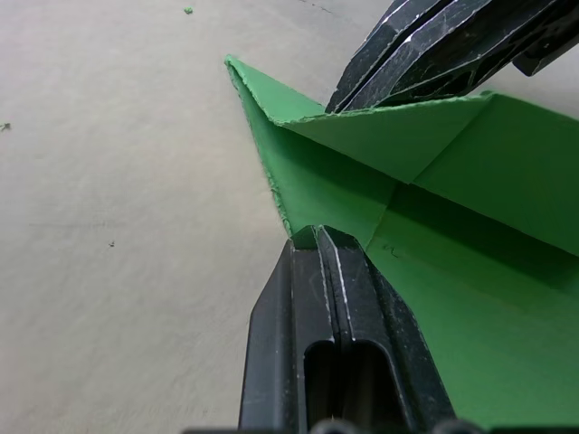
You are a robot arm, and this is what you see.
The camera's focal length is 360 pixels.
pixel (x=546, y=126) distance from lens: 0.07 meters
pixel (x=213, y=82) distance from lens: 0.12 meters
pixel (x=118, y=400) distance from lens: 0.08 meters
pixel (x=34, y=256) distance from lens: 0.09 meters
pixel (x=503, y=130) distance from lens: 0.07 meters
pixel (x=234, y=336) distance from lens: 0.09 meters
